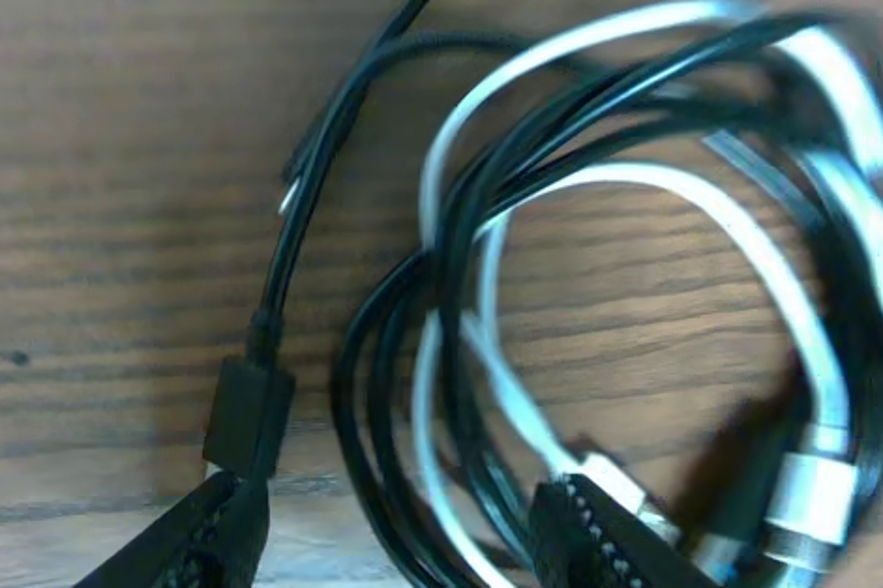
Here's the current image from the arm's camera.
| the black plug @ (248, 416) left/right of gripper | Left. |
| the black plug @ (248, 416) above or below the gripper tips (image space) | Above. |
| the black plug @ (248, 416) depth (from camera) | 11.6 centimetres. |
